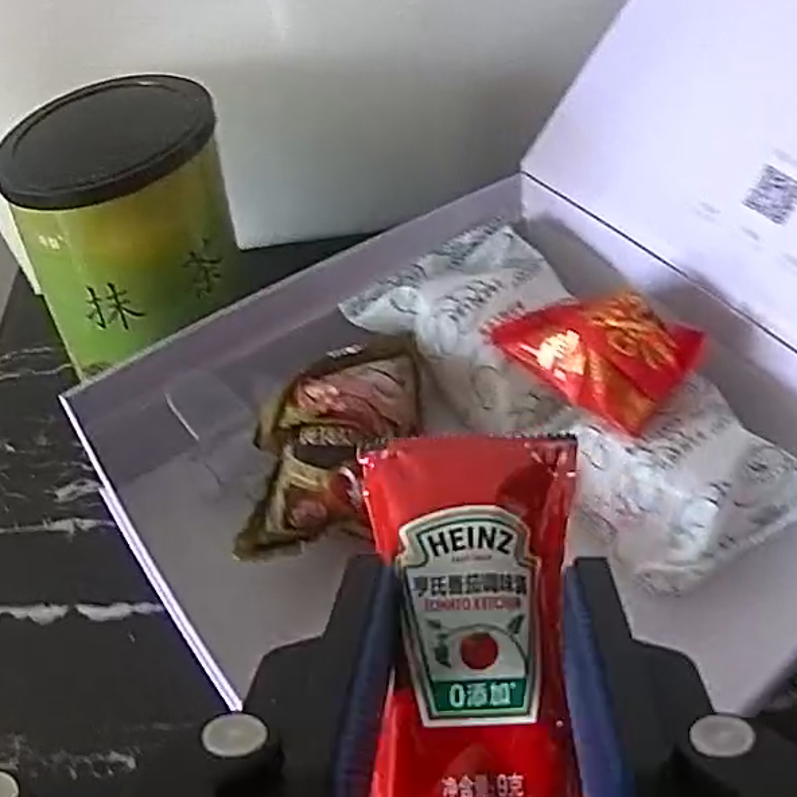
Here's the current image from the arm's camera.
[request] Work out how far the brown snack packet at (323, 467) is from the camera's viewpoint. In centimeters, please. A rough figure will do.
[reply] about 26 centimeters
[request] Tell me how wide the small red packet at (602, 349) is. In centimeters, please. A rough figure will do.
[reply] about 6 centimeters
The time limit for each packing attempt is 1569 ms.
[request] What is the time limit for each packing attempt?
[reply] The time limit for each packing attempt is 1569 ms.
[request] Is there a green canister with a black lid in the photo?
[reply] Yes, a green canister with a black lid stands beside the box.
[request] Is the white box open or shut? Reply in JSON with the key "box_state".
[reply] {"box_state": "open"}
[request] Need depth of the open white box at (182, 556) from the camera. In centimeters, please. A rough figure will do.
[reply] about 29 centimeters
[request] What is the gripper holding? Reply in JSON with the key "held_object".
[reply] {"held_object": "red Heinz tomato ketchup packet"}
